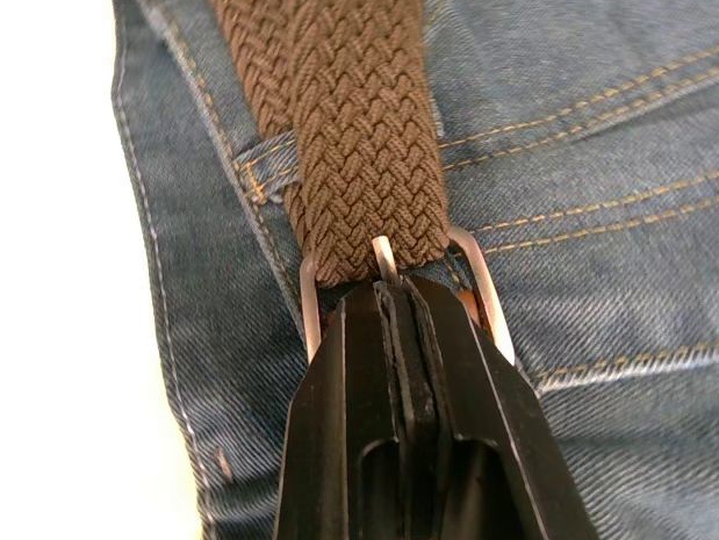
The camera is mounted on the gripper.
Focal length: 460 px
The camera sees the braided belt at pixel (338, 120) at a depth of 3.8 inches.
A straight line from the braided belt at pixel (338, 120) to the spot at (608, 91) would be 3.2 inches long.
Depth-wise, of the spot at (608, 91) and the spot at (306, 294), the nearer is the spot at (306, 294).
